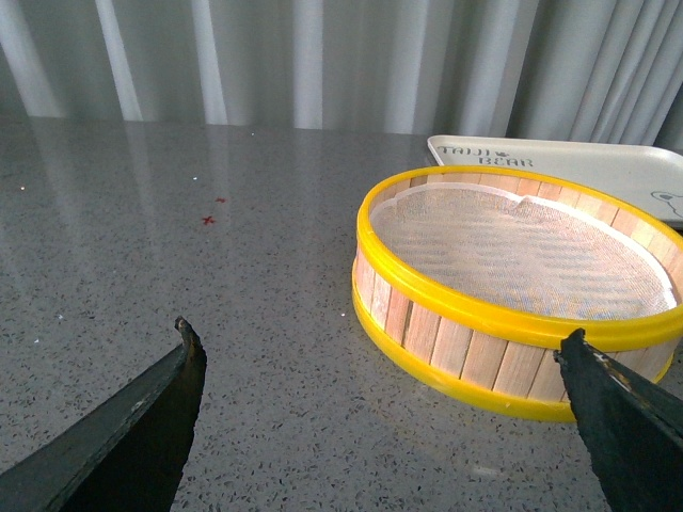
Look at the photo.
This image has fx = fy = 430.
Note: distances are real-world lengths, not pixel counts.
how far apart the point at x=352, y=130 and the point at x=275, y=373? roughly 22.3 inches
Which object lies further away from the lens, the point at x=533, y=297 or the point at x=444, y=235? the point at x=444, y=235
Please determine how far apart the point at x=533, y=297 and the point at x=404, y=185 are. roughly 5.5 inches
